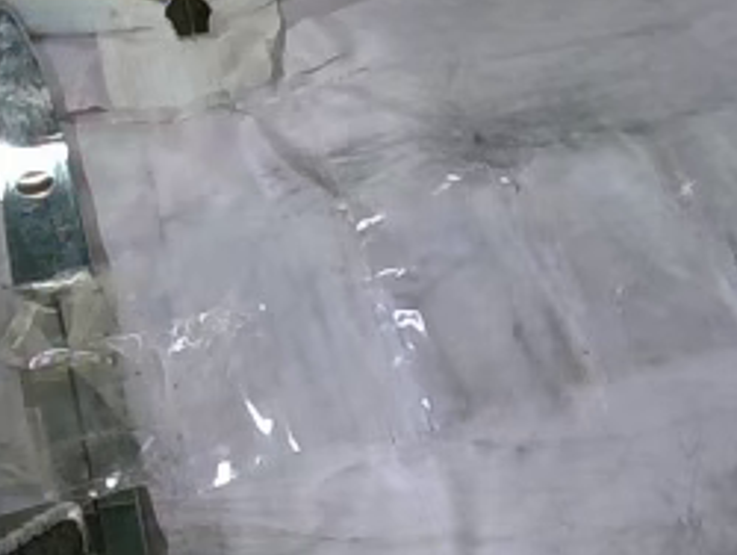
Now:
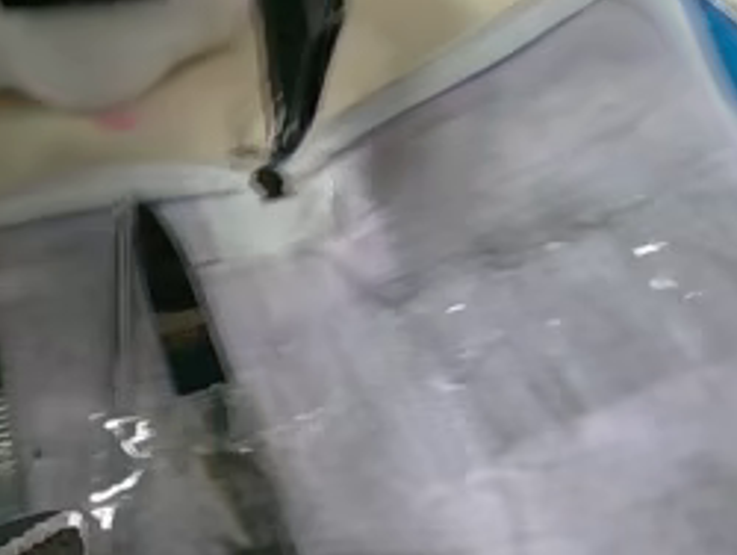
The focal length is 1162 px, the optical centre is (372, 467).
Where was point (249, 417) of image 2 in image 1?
[102, 319]
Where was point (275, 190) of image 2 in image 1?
[197, 24]
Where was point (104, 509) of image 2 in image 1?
out of view
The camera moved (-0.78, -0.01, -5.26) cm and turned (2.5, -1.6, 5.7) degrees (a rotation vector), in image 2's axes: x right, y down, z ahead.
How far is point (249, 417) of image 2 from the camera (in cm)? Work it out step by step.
Match in image 1: (102, 319)
Lens distortion: small
Corrected for the turn = (102, 319) rotated by (-2.5, 1.6, -5.7) degrees = (126, 397)
Shift in x = 126 − 249 = -123 px
Pixels from centre = 126 − 372 = -246 px
Depth = (focal length × move right − pixels from centre × move ahead) ÷ shift = (1162 × (-0.78) − (-246) × (-5.26)) ÷ (-123) = (-906.36 − 1293.96) ÷ (-123) = -2200.32 ÷ (-123) = 17.9 cm
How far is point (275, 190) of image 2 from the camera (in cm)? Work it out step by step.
Match in image 1: (197, 24)
Lens distortion: small
Corrected for the turn = (197, 24) rotated by (-2.5, 1.6, -5.7) degrees = (193, 100)
Shift in y = 100 − 190 = -90 px
Pixels from centre = 100 − 467 = -367 px
Depth = (focal length × move down − pixels from centre × move ahead) ÷ shift = (1162 × (-0.01) − (-367) × (-5.26)) ÷ (-90) = (-11.62 − 1930.42) ÷ (-90) = -1942.04 ÷ (-90) = 21.6 cm
